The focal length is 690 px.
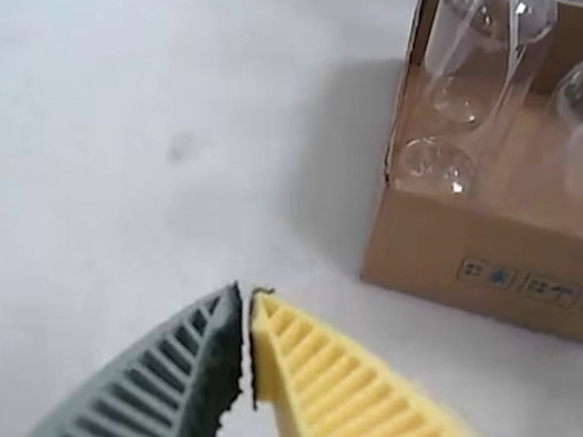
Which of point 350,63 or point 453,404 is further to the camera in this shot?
point 350,63

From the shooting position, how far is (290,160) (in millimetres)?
311

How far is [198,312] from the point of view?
0.380ft

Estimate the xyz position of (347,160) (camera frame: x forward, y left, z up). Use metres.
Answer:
(0.316, -0.026, 0.027)

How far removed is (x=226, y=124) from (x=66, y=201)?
3.26 inches

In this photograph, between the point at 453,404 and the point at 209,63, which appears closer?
the point at 453,404

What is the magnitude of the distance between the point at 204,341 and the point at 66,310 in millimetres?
151

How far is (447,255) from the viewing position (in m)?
0.243

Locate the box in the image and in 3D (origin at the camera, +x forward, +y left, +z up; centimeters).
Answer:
(522, 273), at (24.0, -7.9, -1.9)

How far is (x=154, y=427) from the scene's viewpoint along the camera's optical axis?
9.1 centimetres

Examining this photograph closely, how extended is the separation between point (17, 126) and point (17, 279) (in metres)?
0.085

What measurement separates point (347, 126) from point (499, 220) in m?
0.124

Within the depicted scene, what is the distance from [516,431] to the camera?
233 millimetres

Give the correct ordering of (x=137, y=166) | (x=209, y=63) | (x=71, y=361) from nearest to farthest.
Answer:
(x=71, y=361) → (x=137, y=166) → (x=209, y=63)

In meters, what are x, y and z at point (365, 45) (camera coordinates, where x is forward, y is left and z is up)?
(0.384, -0.042, 0.097)

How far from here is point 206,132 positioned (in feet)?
1.040

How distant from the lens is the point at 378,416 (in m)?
0.097

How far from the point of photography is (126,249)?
266mm
